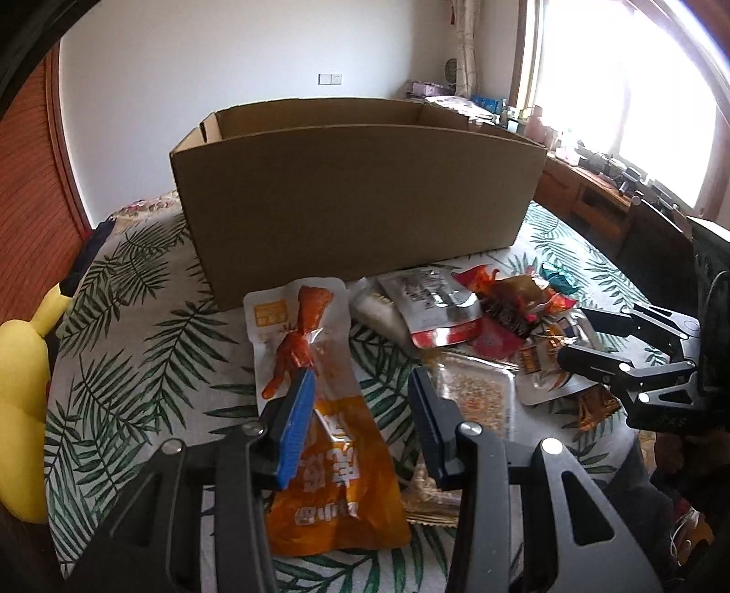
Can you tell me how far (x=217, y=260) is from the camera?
0.161m

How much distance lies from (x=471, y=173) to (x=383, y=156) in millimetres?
79

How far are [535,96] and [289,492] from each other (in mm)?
2223

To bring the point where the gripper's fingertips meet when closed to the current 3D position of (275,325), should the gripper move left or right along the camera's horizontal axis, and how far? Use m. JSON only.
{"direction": "left", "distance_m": 0.054}

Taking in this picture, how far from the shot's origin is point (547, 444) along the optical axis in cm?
6.1

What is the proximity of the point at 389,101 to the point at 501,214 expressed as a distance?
241 mm

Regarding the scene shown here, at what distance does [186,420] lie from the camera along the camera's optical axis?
0.430 ft

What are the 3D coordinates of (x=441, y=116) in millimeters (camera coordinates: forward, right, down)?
(313, 110, -258)

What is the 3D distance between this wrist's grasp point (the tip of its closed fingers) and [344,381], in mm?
15

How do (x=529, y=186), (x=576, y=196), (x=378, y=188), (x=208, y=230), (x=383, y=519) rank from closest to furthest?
(x=383, y=519)
(x=208, y=230)
(x=378, y=188)
(x=529, y=186)
(x=576, y=196)

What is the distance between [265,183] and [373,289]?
0.109m

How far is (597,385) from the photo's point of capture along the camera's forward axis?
0.140 m

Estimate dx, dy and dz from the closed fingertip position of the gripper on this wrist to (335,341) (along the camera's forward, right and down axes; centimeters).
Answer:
(3.2, -1.6, -1.2)

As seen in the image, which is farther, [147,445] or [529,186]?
[529,186]

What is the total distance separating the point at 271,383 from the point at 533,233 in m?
0.356

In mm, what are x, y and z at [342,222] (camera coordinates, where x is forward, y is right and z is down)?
(178, -13, -52)

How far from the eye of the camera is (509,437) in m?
0.122

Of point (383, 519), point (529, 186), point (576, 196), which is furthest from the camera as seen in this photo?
point (576, 196)

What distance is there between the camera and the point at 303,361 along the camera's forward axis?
0.148 meters

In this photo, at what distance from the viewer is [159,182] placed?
1.451 metres

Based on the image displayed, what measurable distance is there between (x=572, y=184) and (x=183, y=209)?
4.636 feet

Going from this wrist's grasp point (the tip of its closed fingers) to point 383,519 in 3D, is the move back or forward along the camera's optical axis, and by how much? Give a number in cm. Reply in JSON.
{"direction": "back", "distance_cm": 3.4}

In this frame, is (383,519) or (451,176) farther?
(451,176)

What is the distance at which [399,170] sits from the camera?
163mm

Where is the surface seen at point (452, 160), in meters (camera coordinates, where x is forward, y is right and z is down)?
(0.171, 0.063, -0.100)

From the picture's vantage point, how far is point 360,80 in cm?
158.7

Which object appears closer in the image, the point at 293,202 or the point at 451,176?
the point at 293,202
